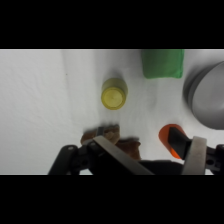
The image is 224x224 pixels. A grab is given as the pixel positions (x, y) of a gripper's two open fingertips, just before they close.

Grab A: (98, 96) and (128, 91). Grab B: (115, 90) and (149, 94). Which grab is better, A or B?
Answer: A

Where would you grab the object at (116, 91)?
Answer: [[98, 90], [129, 96]]

